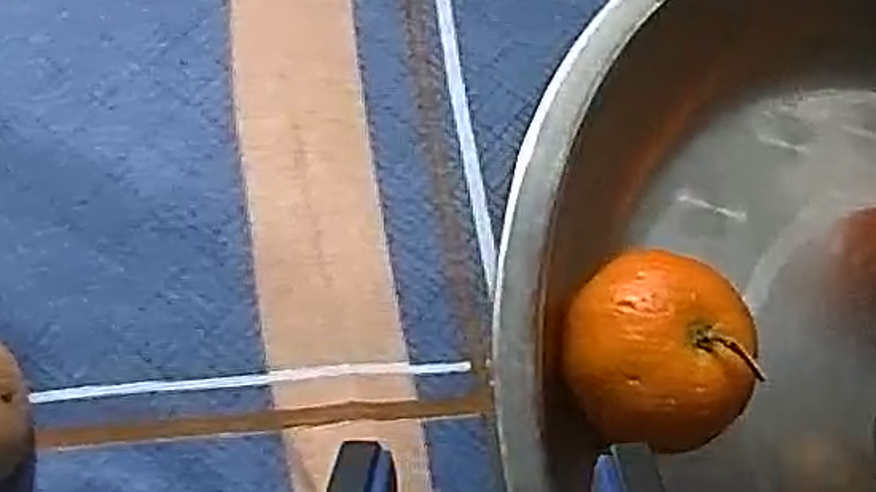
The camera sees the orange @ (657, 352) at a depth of one hundred sixty-two millimetres.
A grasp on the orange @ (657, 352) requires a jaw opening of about thirty-six millimetres.
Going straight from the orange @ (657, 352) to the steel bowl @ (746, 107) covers eighty-three millimetres.
